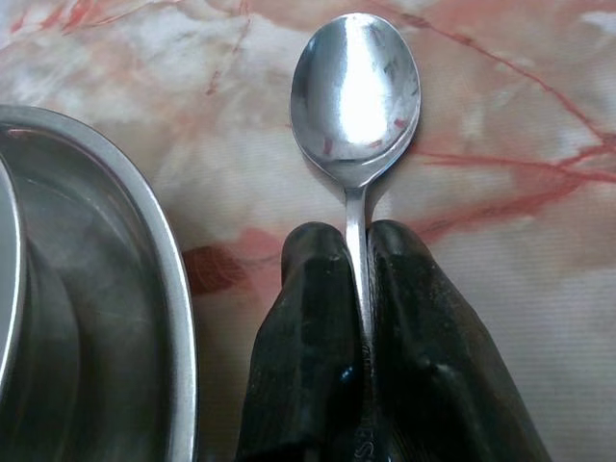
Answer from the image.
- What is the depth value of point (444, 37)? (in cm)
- 12.2 centimetres from the camera.
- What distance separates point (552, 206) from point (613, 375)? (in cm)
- Approximately 3.9 centimetres.
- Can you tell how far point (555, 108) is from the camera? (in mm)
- Depth: 107 millimetres.
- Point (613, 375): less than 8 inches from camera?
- yes
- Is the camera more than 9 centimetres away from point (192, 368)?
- no
